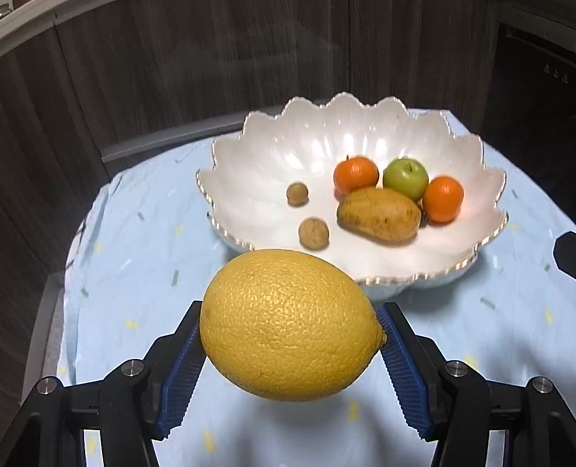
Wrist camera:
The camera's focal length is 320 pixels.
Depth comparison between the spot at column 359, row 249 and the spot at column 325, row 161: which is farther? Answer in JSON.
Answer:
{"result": "spot at column 325, row 161"}
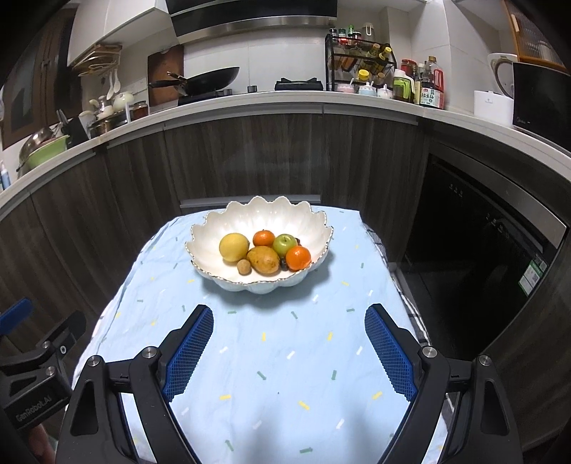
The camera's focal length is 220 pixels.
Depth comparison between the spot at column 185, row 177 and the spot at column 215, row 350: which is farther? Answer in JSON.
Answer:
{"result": "spot at column 185, row 177"}
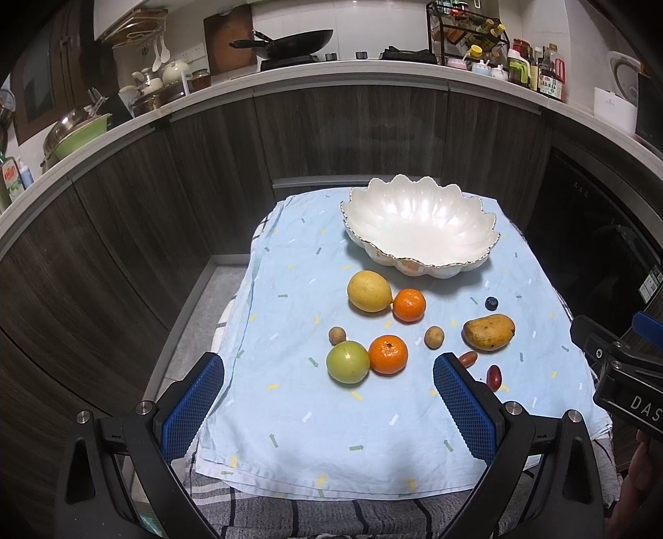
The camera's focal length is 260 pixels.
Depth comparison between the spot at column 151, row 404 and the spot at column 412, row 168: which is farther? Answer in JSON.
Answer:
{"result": "spot at column 412, row 168"}
